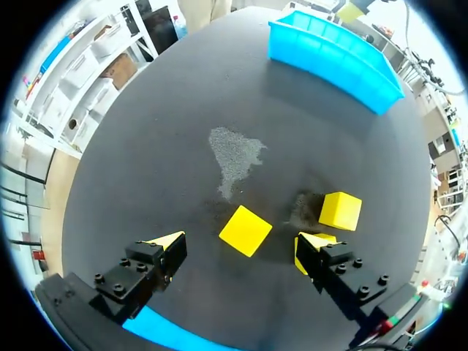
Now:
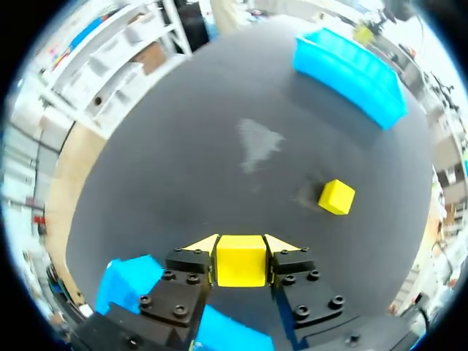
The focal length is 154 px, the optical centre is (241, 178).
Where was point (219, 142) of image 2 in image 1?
[187, 164]
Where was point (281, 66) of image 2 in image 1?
[253, 58]
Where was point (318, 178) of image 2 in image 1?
[314, 190]
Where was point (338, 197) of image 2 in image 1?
[343, 212]
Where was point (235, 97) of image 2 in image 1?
[200, 102]
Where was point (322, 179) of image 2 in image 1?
[318, 191]
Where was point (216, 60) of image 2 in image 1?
[177, 62]
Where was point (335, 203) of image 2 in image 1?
[341, 221]
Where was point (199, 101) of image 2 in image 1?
[160, 114]
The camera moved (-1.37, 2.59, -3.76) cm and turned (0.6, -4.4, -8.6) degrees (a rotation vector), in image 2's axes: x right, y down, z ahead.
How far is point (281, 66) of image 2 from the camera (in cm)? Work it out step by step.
Same point in image 1: (253, 58)
Lens distortion: too large to triangulate
Estimated depth ~ 23.2 cm
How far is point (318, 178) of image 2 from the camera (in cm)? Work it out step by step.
Same point in image 1: (314, 190)
Lens distortion: too large to triangulate
Estimated depth ~ 18.1 cm
